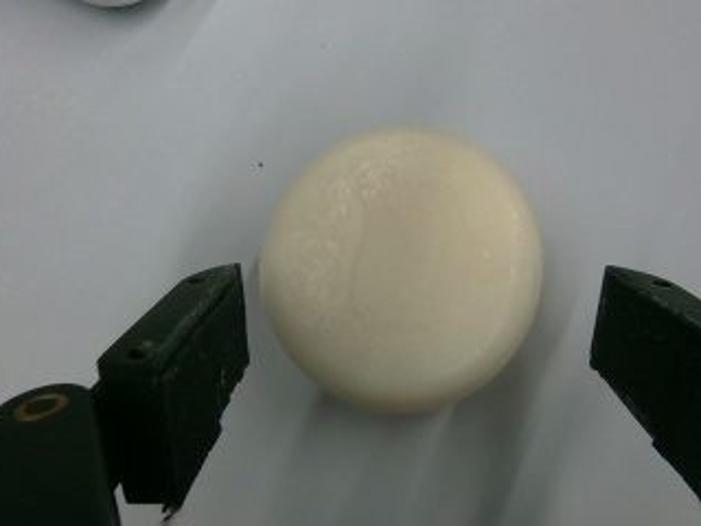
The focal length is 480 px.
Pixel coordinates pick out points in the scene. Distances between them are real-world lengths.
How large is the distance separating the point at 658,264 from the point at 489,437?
68 mm

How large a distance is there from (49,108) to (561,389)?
0.191 meters

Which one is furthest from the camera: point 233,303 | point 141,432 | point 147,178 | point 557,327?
point 147,178

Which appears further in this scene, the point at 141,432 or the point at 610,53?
the point at 610,53

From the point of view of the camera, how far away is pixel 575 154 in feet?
0.459

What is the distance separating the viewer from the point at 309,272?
4.16 inches

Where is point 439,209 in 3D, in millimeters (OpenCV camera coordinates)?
(20, -12, 104)

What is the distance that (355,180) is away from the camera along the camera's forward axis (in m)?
0.109

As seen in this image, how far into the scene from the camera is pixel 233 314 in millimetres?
97

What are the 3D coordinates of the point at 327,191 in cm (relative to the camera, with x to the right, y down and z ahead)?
(-0.5, -1.6, 10.9)

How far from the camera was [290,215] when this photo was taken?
0.361ft

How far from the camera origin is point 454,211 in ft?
0.340

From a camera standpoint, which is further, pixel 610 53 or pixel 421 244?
pixel 610 53

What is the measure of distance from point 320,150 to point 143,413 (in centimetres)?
10.4

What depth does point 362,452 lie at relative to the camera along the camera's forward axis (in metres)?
0.131

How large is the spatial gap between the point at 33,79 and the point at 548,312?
0.192 metres

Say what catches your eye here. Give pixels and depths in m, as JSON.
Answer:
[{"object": "soap bar", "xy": [404, 268], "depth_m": 0.102}]

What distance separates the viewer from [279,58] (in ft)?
0.532
